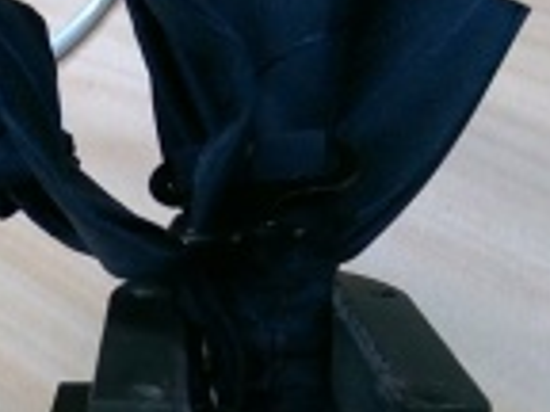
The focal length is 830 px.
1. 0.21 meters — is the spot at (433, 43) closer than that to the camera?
yes
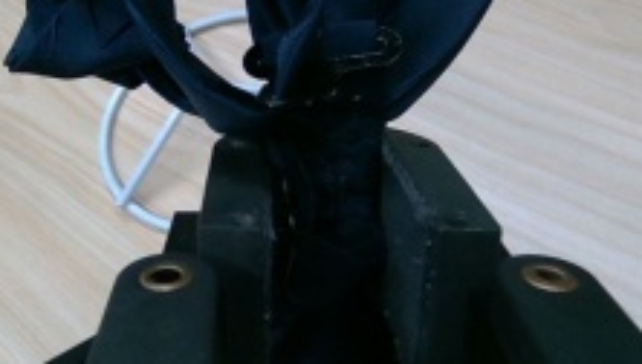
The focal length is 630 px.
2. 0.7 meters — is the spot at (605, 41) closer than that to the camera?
yes
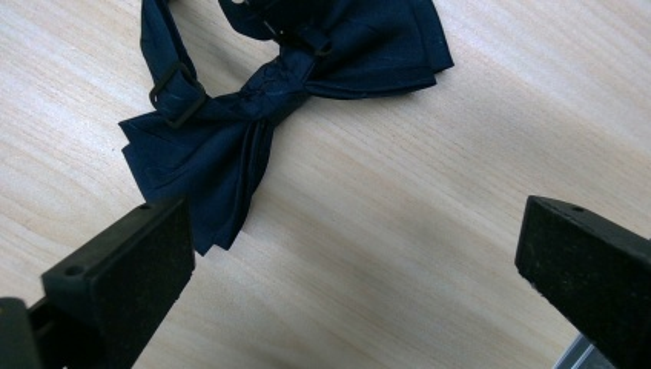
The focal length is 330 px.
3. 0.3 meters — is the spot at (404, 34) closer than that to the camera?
yes
